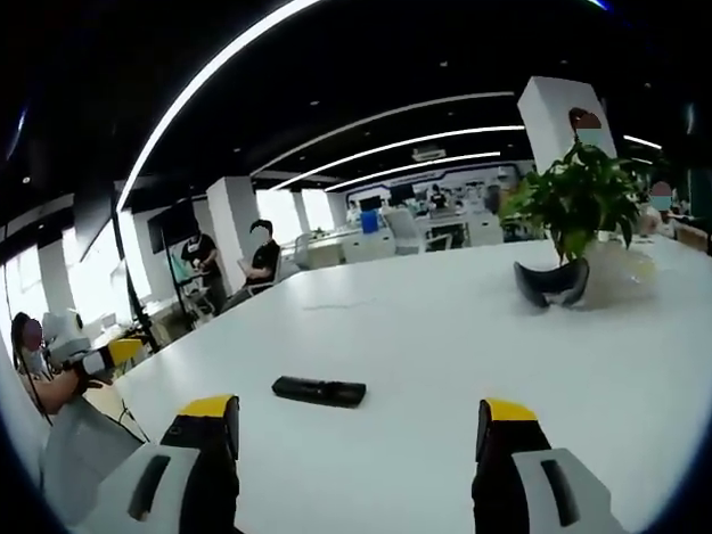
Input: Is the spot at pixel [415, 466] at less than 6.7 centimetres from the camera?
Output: no
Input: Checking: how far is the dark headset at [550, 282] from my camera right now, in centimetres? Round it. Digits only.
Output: 36
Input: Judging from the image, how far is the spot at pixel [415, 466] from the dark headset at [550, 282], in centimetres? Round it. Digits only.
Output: 42
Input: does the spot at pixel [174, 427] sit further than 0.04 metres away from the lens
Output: yes
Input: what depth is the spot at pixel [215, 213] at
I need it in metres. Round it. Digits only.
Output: 3.57
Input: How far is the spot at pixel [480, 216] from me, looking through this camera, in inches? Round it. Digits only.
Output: 97
